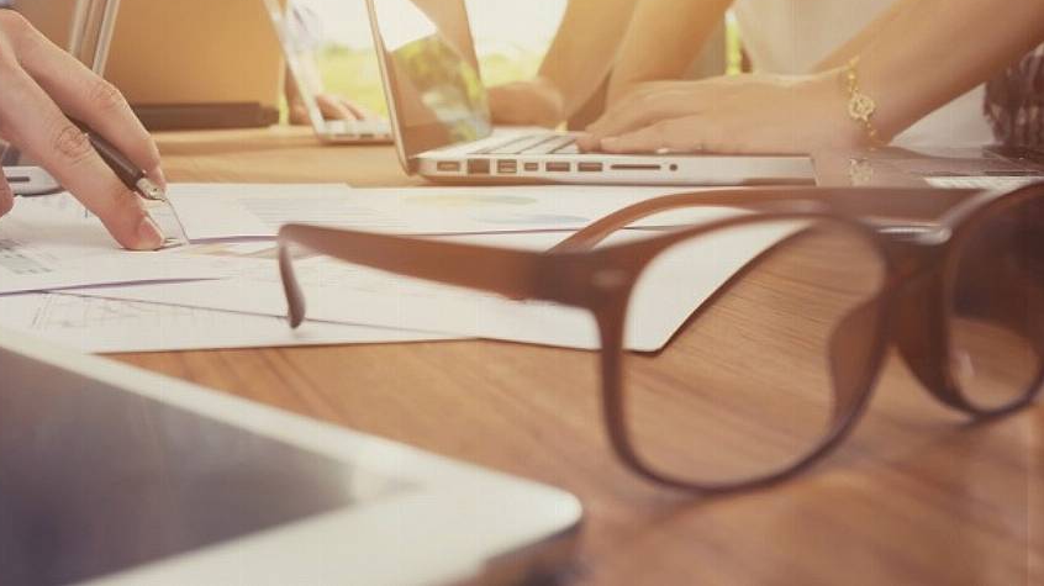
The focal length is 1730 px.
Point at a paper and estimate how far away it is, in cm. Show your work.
Location: (475, 307)
Edges: (68, 291), (796, 226)
Span in pixels = √((796 - 68)² + (291 - 226)²) = 731 px
Physical span ≈ 27.2 cm
Depth = focal length · physical span / span in pixels = 1730 · 27.2 / 731 = 64.4 cm
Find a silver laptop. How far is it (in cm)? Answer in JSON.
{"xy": [305, 57], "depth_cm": 169.7}
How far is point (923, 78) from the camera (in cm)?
106.2
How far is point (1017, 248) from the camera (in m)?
0.544
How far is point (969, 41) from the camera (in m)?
1.040
